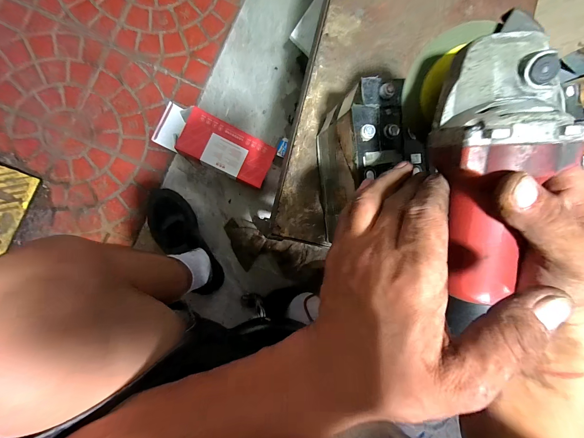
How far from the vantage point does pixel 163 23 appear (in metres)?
0.645

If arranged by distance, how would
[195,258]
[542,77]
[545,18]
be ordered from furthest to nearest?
1. [545,18]
2. [195,258]
3. [542,77]

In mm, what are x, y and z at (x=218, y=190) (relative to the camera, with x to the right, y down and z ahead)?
(-200, -78, 667)

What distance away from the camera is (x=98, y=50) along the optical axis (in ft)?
2.046

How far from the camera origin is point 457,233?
0.173 m

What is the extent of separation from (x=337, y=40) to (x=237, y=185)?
0.424m

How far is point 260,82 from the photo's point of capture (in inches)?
26.81

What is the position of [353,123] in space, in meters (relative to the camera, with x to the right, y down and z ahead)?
(0.061, -0.095, 0.243)

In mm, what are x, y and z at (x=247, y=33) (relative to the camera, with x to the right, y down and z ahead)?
(-123, -509, 670)

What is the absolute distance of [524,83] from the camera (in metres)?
0.147

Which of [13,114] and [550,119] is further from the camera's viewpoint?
[13,114]

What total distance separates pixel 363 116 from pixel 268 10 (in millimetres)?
648

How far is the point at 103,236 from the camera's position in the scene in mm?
616

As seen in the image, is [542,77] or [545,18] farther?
[545,18]

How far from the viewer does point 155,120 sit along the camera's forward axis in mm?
636

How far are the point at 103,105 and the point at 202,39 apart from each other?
1.011 ft

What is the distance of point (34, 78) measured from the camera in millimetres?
604

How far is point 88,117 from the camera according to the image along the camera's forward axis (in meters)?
0.616

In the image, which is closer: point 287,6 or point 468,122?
point 468,122

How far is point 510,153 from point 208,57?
733 mm

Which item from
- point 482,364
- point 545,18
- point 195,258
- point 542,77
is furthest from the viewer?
point 545,18

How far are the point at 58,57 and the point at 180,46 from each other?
0.294 m

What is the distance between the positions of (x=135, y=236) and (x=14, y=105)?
1.409 feet
